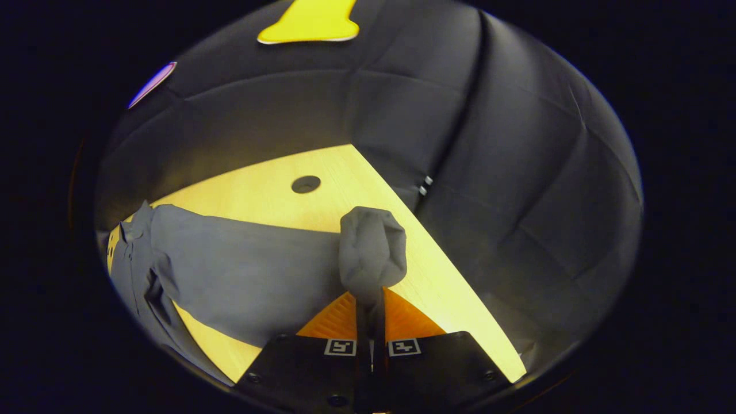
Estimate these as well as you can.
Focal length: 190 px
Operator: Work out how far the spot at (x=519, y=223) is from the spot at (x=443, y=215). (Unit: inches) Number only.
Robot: 9.1
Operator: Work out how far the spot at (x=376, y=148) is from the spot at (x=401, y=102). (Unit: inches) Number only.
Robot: 5.7
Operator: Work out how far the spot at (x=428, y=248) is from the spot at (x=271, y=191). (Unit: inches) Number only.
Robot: 10.7
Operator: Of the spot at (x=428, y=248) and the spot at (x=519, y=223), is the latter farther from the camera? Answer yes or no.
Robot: Yes.
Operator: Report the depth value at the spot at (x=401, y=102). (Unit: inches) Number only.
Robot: 13.4
